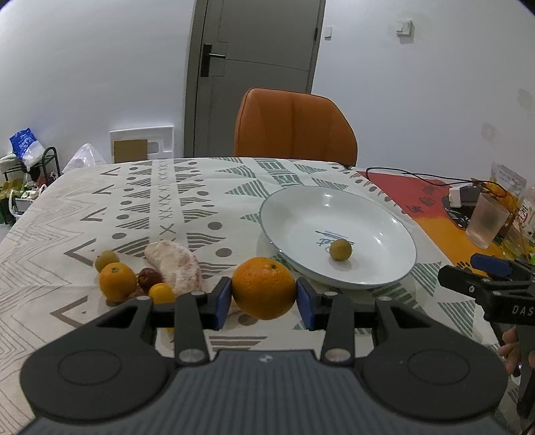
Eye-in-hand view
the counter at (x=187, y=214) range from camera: 32.0 centimeters
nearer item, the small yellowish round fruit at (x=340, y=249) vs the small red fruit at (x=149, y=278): The small red fruit
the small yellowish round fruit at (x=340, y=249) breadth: 2.9 centimeters
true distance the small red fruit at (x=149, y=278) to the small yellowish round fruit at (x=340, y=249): 21.0 centimeters
